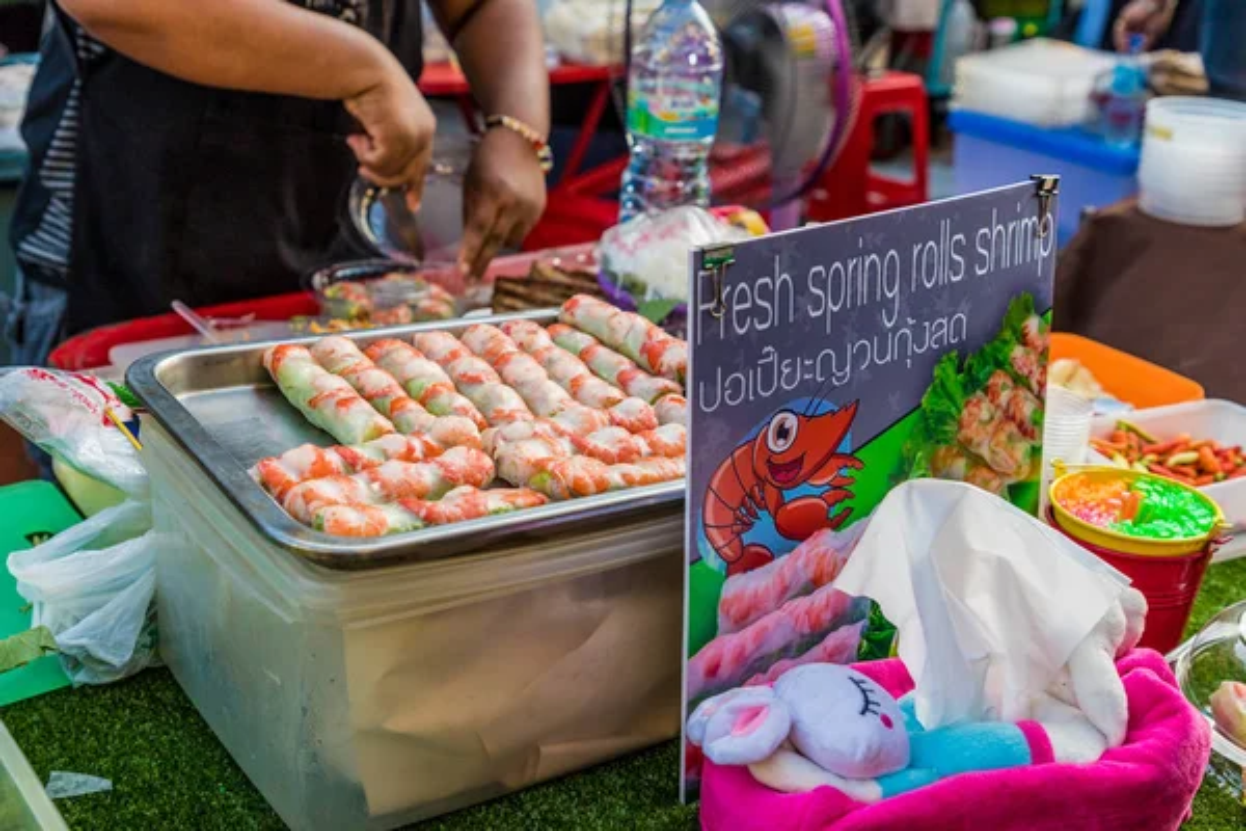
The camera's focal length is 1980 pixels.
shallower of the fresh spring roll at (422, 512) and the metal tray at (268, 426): fresh spring roll
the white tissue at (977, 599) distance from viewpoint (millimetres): 1079
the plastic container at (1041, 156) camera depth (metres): 2.945
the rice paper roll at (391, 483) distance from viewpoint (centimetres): 118.2
